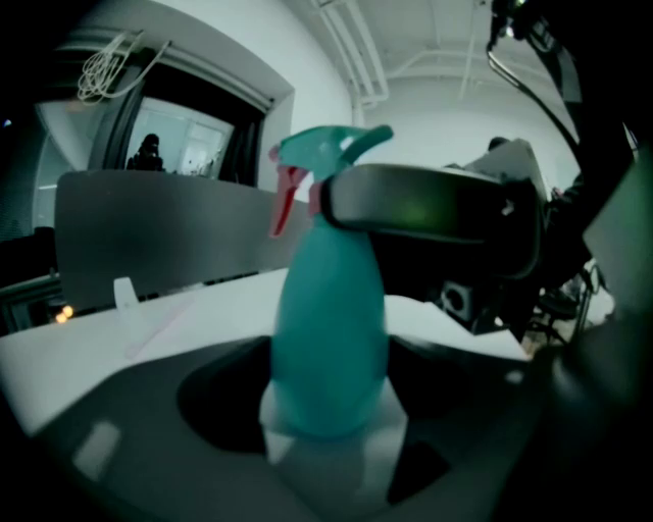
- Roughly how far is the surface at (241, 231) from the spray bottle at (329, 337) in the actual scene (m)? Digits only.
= 0.390
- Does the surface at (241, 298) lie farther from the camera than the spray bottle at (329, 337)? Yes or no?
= Yes.
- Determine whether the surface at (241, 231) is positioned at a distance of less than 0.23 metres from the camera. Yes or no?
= No.
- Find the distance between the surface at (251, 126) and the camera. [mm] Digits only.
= 699
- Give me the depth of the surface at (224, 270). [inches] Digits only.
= 13.2
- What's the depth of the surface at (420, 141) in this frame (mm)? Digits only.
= 1415
